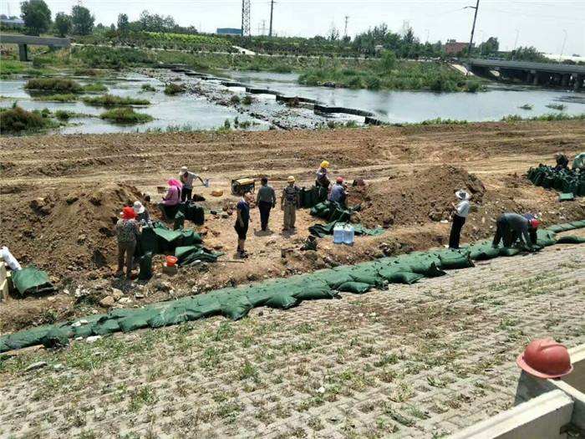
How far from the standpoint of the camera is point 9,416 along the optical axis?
555 cm

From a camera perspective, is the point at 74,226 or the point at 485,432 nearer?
the point at 485,432

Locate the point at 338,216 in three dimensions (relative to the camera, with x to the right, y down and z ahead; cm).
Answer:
(126, -7, 1345)

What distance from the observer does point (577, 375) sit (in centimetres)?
413

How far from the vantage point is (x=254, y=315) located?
325 inches

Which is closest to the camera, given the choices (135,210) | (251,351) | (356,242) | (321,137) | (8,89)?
(251,351)

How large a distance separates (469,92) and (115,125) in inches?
2033

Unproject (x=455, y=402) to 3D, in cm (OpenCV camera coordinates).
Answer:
(169, 190, 514)

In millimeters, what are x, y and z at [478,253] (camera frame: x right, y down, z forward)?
(4194, 773, 11172)

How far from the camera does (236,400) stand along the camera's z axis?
5.49 metres

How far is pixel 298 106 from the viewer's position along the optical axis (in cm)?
3866

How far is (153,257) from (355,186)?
6.97 m

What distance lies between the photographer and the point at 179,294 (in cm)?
957

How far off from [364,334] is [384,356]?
0.83 m

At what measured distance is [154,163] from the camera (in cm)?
1875

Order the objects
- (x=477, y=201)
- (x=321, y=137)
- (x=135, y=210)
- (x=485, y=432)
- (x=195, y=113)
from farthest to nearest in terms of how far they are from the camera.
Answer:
(x=195, y=113) → (x=321, y=137) → (x=477, y=201) → (x=135, y=210) → (x=485, y=432)

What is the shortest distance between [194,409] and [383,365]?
91.1 inches

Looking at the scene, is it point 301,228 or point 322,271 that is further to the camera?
point 301,228

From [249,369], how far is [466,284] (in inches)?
203

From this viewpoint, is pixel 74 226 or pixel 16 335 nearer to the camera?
pixel 16 335

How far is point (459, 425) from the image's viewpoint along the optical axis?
4.74 metres

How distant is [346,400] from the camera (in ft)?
17.5

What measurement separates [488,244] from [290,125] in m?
18.9
